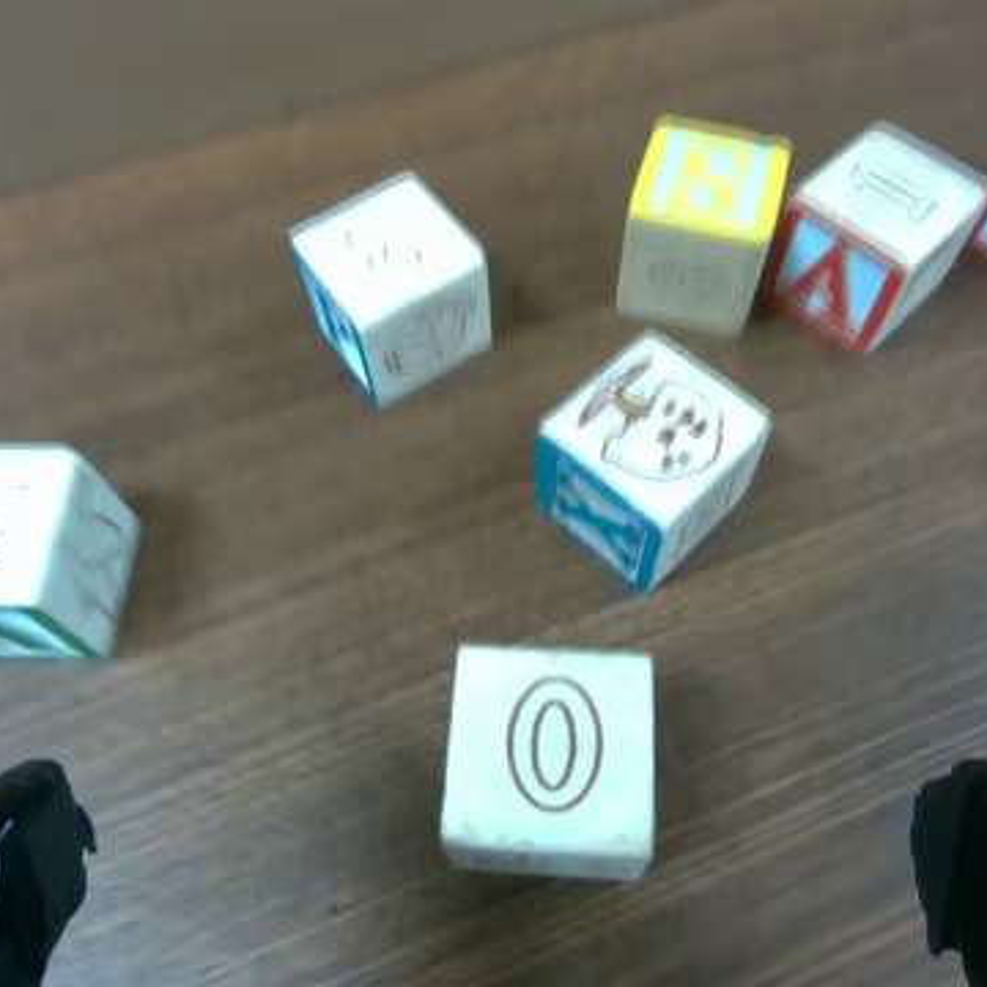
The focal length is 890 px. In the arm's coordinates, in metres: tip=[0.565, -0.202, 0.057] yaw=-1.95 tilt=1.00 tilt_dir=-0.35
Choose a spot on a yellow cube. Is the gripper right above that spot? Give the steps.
Yellow cube: pixel (711, 187)
Going straight down, the gripper lands at: (518, 869)
Error right in the image ≈ 0.039 m
Error up in the image ≈ 0.129 m
Image right, in the arm's axes = (cos(yaw), sin(yaw)) = (cos(-1.95), sin(-1.95)) = (-0.370, -0.929)
Image up, in the arm's axes = (-sin(yaw), cos(yaw)) = (0.929, -0.370)
Move = error right × image right + error up × image up = 0.039 × (-0.370, -0.929) + 0.129 × (0.929, -0.370) = (0.105, -0.084) m
Target = tip + move = (0.565, -0.202) + (0.105, -0.084) = (0.670, -0.286) m
Distance to move = √(0.105² + (-0.084)²) = 0.134 m
Lined up (within 0.02 m)? 0.134 ≥ 0.02, so no
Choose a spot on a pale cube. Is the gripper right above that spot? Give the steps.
Pale cube: pixel (4, 557)
Going straight down, the gripper lands at: (518, 869)
Error right in the image ≈ -0.089 m
Error up in the image ≈ 0.048 m
Image right, in the arm's axes = (cos(yaw), sin(yaw)) = (cos(-1.95), sin(-1.95)) = (-0.370, -0.929)
Image up, in the arm's axes = (-sin(yaw), cos(yaw)) = (0.929, -0.370)
Move = error right × image right + error up × image up = -0.089 × (-0.370, -0.929) + 0.048 × (0.929, -0.370) = (0.078, 0.065) m
Target = tip + move = (0.565, -0.202) + (0.078, 0.065) = (0.643, -0.137) m
Distance to move = √(0.078² + 0.065²) = 0.102 m
Lined up (within 0.02 m)? 0.102 ≥ 0.02, so no
